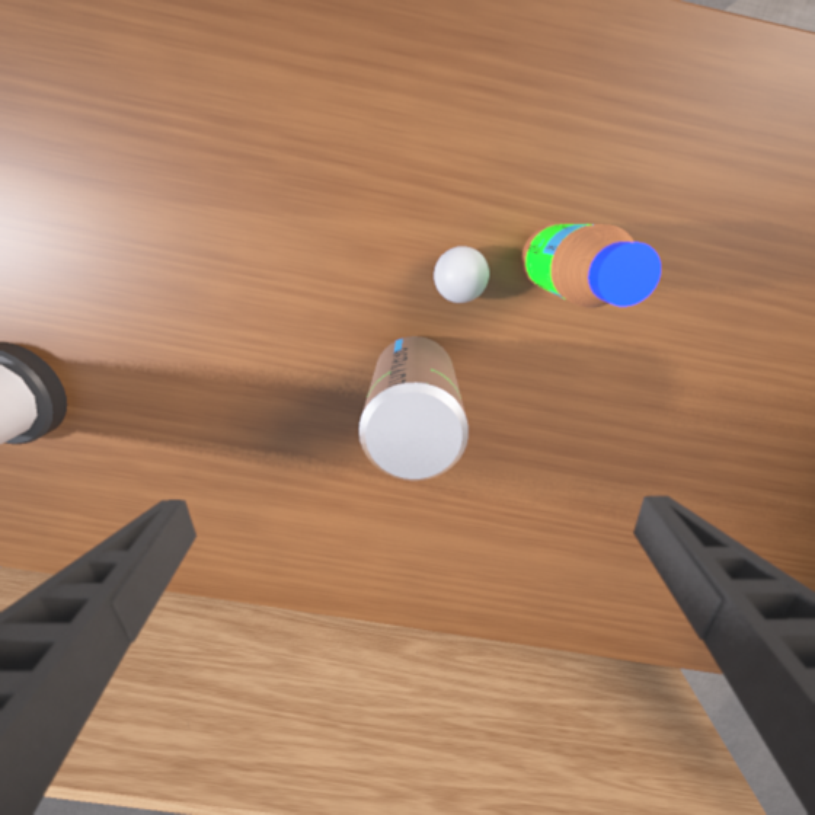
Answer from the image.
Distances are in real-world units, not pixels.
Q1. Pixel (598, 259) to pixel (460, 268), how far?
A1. 10.7 cm

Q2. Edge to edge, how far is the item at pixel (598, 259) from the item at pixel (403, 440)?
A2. 8.5 cm

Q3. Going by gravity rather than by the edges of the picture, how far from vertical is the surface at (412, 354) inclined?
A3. 0°

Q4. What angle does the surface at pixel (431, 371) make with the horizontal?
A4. 90°

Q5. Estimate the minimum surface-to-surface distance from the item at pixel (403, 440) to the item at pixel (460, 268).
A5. 3.7 cm

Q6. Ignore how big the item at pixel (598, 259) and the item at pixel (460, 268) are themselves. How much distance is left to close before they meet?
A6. 2.9 cm

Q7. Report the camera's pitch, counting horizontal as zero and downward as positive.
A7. 67°

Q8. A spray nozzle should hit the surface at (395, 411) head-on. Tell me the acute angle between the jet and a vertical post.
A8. 0°

